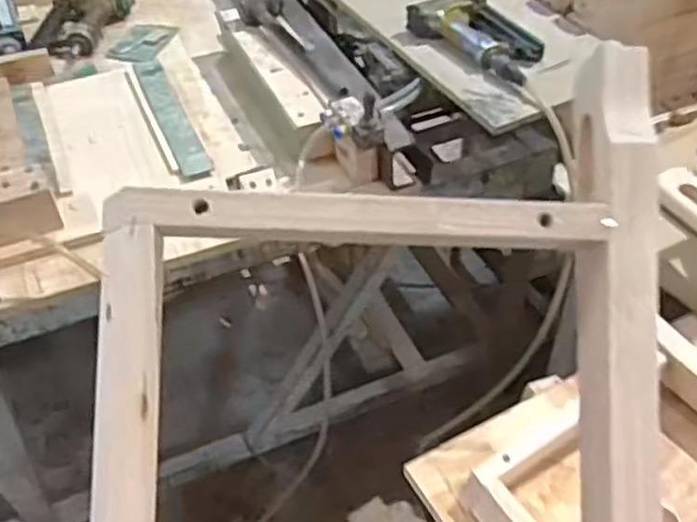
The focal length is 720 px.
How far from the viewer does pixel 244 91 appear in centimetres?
134.4

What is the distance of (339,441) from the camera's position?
1.595 m

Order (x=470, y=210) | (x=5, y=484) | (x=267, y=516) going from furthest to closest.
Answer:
(x=267, y=516)
(x=5, y=484)
(x=470, y=210)

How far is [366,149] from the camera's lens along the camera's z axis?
1045 millimetres

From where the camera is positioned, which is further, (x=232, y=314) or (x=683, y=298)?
(x=232, y=314)

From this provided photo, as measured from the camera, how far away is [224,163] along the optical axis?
1129mm

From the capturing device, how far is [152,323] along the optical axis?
0.386 metres

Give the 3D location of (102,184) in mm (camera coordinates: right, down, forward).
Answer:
(-366, -112, 1090)

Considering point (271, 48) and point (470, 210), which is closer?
point (470, 210)

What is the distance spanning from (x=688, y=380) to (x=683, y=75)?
29.33 inches

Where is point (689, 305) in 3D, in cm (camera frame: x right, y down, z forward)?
(45.5, 6.0, 95.3)

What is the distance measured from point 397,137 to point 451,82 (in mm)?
166

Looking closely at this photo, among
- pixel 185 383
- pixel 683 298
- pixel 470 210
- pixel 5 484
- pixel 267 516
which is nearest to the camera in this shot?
pixel 470 210

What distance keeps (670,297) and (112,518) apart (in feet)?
2.724

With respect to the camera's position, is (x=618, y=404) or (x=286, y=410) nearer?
(x=618, y=404)

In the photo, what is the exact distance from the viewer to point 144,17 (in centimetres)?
150.2

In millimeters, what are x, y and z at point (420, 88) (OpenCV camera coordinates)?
(110, -262, 1114)

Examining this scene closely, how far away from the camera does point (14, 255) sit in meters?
0.969

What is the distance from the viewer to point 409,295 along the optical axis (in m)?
2.039

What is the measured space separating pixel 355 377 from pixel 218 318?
0.400 meters

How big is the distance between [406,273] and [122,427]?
5.308 feet

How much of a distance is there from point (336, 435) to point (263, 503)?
216 mm

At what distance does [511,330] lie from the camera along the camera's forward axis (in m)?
1.639
